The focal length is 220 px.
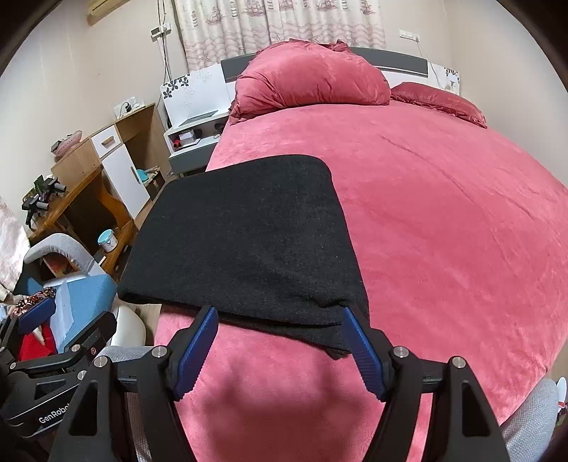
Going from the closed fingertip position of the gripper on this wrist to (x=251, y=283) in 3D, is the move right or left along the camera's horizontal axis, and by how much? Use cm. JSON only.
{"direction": "left", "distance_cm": 2.9}

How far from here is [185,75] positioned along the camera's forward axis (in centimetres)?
126.6

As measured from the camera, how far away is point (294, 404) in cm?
16.5

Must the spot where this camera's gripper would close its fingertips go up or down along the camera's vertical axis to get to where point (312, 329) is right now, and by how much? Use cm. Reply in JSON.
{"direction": "down", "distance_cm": 4.9}

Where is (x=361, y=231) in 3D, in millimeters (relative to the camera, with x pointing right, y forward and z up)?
(119, 293, 21)

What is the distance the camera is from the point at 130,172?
3.863ft

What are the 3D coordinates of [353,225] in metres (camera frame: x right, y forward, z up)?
(0.112, 0.303, 0.030)

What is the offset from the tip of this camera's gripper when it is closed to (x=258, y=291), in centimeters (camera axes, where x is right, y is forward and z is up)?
(-2.1, 9.8, -1.1)

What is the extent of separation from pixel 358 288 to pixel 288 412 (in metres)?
0.145

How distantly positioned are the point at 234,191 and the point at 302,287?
0.202 m

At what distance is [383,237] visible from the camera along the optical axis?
0.918 feet

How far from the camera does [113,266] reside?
909 millimetres

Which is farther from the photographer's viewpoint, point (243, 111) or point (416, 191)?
point (243, 111)

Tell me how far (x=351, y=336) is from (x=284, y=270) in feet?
0.468

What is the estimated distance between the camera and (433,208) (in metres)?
0.303

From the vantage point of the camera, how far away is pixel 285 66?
82.4 cm

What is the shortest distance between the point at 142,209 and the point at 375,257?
1.589 meters

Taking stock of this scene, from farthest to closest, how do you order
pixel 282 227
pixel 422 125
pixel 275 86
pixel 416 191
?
pixel 275 86
pixel 422 125
pixel 416 191
pixel 282 227

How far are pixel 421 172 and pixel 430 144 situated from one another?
0.778 feet

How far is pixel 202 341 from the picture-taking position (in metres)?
0.090

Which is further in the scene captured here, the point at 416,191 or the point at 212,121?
the point at 212,121

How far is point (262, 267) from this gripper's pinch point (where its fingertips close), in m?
0.114

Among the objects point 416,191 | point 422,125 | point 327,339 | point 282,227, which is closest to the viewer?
point 327,339

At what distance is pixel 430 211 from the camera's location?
299 millimetres

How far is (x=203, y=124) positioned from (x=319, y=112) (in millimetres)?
1215

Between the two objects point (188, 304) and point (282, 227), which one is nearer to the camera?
point (188, 304)

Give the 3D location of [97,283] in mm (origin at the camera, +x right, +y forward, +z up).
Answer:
(-560, 496, -116)
